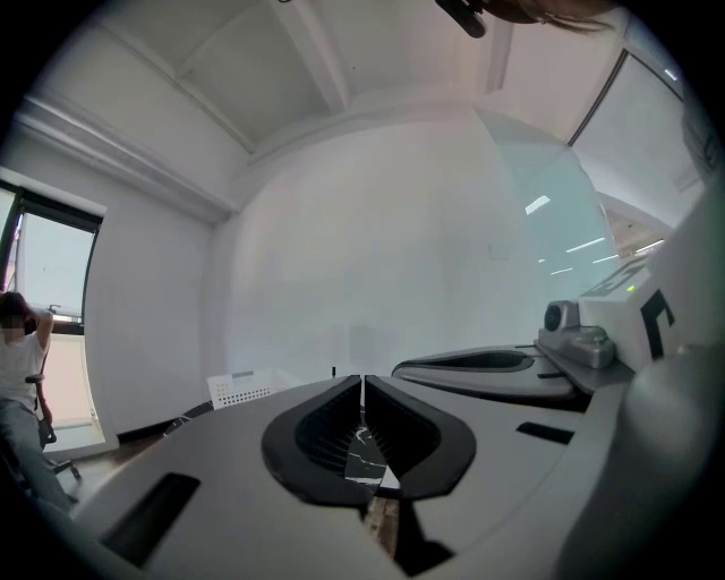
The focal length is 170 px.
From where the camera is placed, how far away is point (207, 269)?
1.277m

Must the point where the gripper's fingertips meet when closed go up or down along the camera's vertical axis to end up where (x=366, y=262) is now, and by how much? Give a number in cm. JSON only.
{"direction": "up", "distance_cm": 19.9}

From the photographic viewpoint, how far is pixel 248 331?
104.1 centimetres

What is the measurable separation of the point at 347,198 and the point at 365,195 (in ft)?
0.369

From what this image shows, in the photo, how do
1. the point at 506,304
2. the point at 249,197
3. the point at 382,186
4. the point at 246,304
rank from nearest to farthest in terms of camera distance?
the point at 506,304 → the point at 382,186 → the point at 246,304 → the point at 249,197

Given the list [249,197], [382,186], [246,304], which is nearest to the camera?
[382,186]

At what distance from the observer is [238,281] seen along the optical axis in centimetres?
112.6

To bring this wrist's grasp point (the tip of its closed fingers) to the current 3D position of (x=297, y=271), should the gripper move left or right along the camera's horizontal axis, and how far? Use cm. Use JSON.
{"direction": "left", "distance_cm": 40.2}

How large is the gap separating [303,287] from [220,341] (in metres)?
0.935

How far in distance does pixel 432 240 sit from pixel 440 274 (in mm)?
176

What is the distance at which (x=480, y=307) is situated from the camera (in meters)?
0.703

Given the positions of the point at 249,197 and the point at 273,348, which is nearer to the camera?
the point at 273,348

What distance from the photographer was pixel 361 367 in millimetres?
809

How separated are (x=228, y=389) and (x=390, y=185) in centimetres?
121.1

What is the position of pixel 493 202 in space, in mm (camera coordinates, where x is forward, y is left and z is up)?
(735, -704, 478)

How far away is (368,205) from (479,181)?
0.659 meters

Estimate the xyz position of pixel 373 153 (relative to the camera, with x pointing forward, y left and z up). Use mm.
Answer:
(954, -66, 907)

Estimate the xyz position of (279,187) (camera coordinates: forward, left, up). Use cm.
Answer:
(113.7, 65.3, 80.2)

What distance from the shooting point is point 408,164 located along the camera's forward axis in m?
0.881

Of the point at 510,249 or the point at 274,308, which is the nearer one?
the point at 510,249

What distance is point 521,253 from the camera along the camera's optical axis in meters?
0.675

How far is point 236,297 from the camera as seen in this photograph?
1.114 meters

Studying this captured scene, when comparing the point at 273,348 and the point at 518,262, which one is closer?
the point at 518,262

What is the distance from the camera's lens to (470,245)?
2.451 feet

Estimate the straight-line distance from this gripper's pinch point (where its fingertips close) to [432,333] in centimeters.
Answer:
72.3

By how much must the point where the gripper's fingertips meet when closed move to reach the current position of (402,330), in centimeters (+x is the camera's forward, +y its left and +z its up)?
(67.3, -17.8, -13.5)

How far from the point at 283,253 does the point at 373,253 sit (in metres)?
0.587
